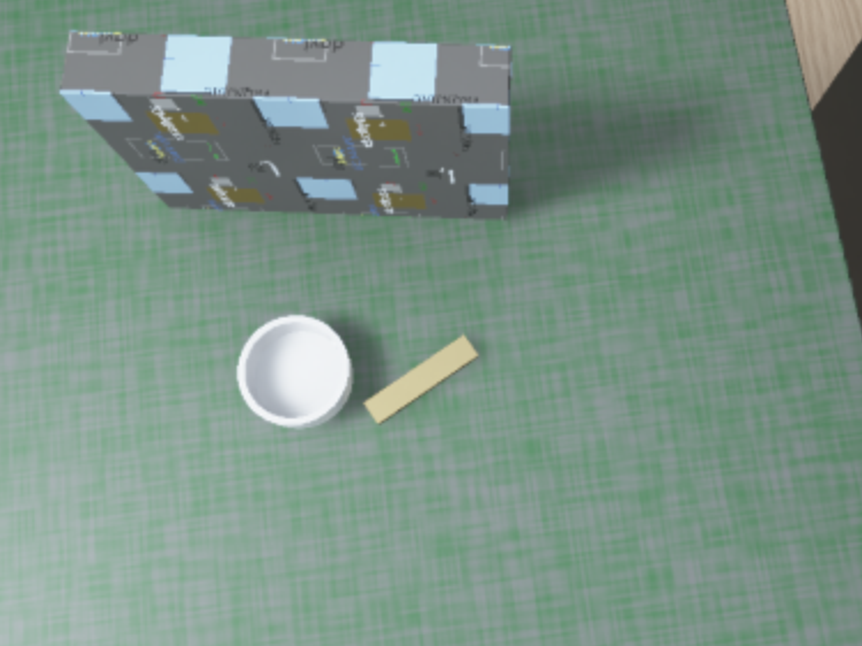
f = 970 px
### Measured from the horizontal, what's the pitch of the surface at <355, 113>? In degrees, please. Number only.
89

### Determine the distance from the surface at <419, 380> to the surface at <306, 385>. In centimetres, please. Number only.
6.7

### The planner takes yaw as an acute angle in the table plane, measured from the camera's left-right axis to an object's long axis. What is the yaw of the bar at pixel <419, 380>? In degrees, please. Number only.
34

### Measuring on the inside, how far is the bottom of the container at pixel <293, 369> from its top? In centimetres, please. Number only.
2.0

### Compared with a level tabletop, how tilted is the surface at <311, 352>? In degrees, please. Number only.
0

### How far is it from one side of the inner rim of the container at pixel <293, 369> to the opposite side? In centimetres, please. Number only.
5.6

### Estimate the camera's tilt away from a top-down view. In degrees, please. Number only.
14

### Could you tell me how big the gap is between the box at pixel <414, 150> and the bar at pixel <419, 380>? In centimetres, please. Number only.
7.5

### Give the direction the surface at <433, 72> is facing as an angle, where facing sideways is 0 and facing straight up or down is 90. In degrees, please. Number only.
90

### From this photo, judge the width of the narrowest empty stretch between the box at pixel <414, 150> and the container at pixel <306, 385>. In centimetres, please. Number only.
7.2

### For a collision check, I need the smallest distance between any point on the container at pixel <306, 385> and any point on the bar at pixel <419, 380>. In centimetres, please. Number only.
1.1

